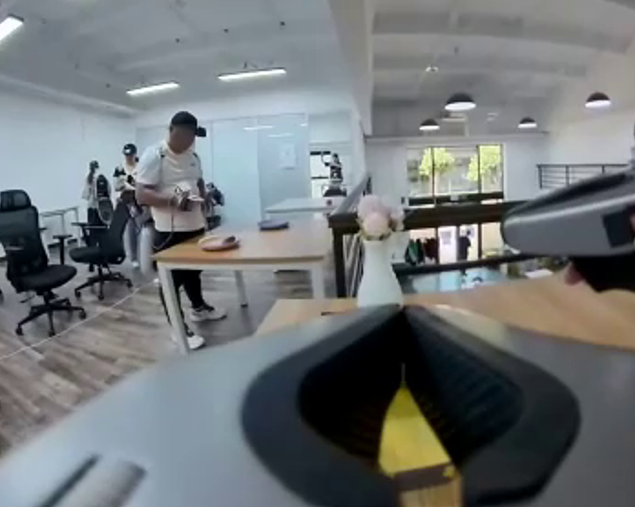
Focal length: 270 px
Operator: So is the surface at (455, 221) further from the camera than 0.5 metres, would you say?
Robot: yes
Operator: how far away is the surface at (188, 72) from the surface at (475, 172)
Measure in m. Just the number.
Robot: 6.68
Operator: What's the depth to the surface at (188, 72) (m)? Just the number.
Robot: 5.10
Operator: Determine whether the surface at (612, 221) or the surface at (440, 48) is closer to the camera.
Robot: surface at (612, 221)
Operator: how far apart the surface at (612, 221) and the surface at (218, 46)
Measure in m. Just the number.
Robot: 5.85
Operator: please estimate depth for the surface at (250, 183)
Measure in m. Just the number.
Robot: 5.58
Operator: Quick one: depth of the surface at (475, 172) (m)? Just the number.
Robot: 5.06
